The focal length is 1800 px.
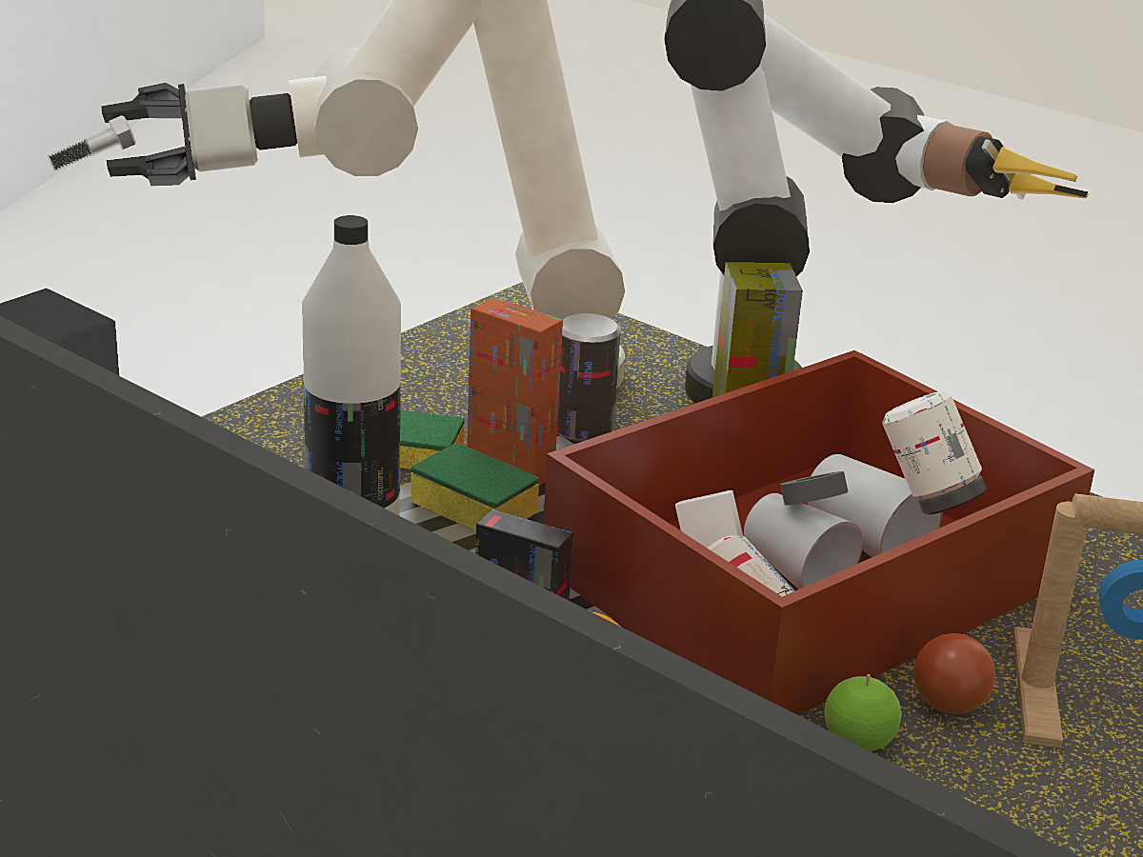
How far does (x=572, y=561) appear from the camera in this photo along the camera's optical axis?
5.332 ft

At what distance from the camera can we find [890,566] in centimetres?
148.6

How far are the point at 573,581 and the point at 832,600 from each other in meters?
0.28

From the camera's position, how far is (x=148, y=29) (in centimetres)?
552.4

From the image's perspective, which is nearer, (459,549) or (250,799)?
(459,549)

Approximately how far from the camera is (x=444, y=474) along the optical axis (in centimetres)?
173.1

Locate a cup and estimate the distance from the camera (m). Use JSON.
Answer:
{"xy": [797, 537], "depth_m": 1.610}

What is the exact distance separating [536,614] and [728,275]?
0.90 metres

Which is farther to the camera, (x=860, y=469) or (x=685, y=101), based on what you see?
(x=685, y=101)

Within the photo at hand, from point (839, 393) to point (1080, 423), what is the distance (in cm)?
238.0

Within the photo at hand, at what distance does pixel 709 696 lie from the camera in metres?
0.94

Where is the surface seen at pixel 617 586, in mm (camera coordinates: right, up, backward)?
(41, -139, -1580)

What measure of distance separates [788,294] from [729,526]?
28.6cm

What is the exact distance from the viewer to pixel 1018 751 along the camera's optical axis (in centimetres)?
146.2

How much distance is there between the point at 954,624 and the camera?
1.59 meters

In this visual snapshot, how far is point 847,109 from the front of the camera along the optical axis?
6.272 ft

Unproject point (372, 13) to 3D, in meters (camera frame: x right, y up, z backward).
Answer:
(-0.748, 1.563, -6.776)
